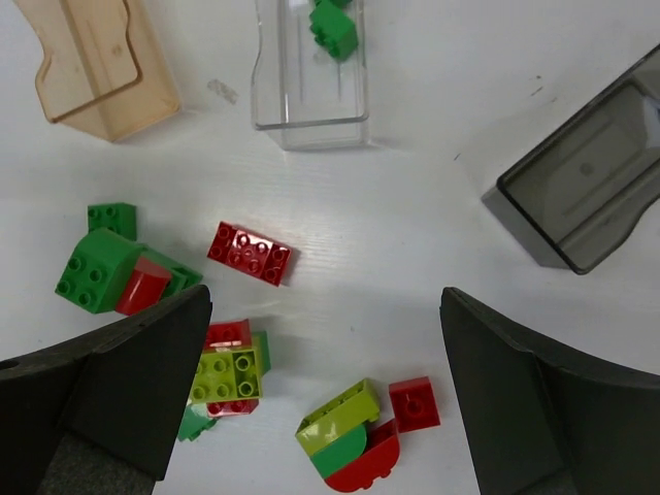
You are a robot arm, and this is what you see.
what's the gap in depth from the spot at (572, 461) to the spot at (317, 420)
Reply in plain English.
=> 9.1 inches farther.
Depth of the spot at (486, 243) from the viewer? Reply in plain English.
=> About 12.5 inches.
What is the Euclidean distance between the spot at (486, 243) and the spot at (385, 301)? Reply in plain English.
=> Just about 3.6 inches.
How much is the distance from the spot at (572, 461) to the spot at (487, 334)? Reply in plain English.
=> Best guess: 1.5 inches.
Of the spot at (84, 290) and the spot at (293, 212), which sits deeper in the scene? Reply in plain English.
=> The spot at (293, 212) is deeper.
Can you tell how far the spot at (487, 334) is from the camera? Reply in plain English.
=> It's about 4.0 inches away.
